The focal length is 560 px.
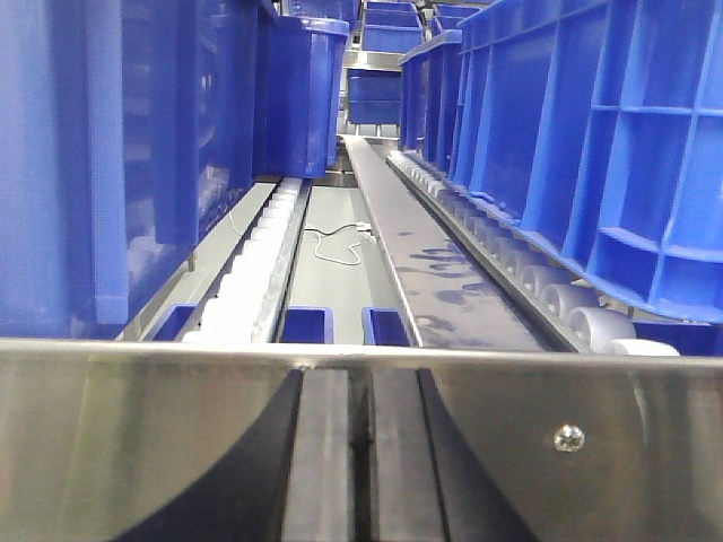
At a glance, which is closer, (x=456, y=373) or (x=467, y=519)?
(x=467, y=519)

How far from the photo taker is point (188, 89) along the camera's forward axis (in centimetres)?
28.1

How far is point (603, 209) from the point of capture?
240mm

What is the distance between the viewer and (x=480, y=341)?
252mm

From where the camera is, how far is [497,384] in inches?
6.71

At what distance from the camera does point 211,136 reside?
0.358 metres

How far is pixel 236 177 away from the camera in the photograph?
0.516 m

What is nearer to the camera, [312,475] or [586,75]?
[312,475]

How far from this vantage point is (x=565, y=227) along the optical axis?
293mm

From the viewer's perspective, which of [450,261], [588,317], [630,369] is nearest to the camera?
[630,369]

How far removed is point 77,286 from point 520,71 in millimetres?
304

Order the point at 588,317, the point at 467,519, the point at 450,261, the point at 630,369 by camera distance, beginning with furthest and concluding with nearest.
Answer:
the point at 450,261, the point at 588,317, the point at 630,369, the point at 467,519

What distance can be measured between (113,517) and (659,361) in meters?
0.162

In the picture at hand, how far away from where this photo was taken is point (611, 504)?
16.5 cm

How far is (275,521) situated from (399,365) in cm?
10.2

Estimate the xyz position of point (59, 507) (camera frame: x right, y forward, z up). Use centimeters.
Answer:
(-8.3, 16.1, -7.5)

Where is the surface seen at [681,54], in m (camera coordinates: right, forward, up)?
(0.121, 0.204, 0.070)

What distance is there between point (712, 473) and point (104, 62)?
0.231 meters

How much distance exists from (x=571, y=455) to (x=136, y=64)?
19.9cm

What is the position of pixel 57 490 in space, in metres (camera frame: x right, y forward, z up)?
(-0.084, 0.163, -0.071)

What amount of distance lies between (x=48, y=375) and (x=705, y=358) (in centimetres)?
19.2

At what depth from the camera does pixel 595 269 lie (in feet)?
0.811

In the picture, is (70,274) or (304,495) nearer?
(304,495)
